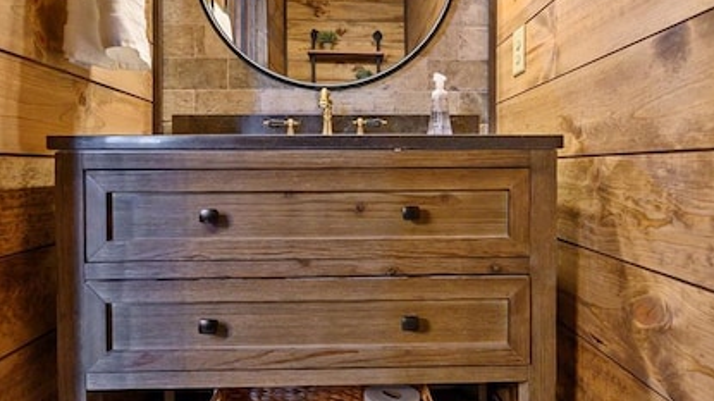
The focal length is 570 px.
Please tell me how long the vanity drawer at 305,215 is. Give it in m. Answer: 0.698 metres
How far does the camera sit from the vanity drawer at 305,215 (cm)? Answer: 90.9 centimetres
